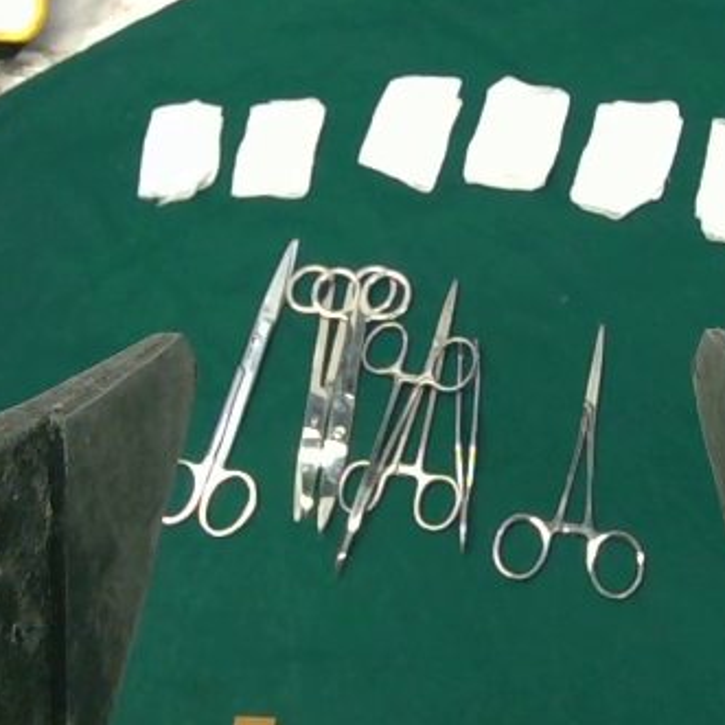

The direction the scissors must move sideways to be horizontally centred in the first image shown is right.
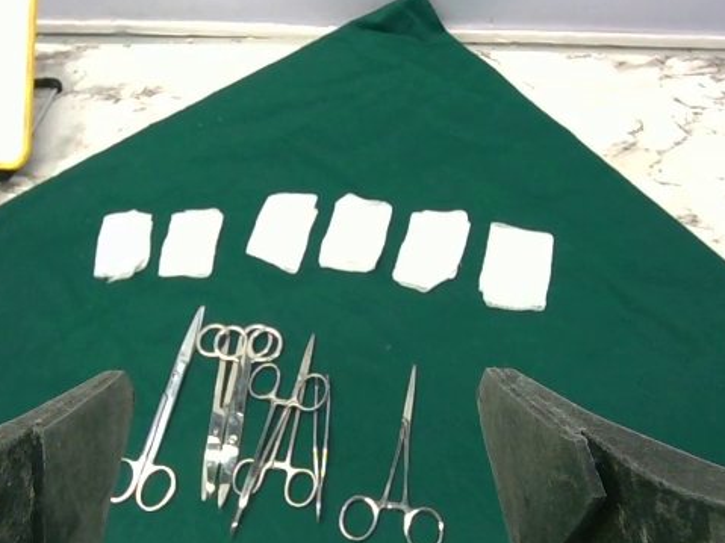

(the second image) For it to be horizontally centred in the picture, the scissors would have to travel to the right.
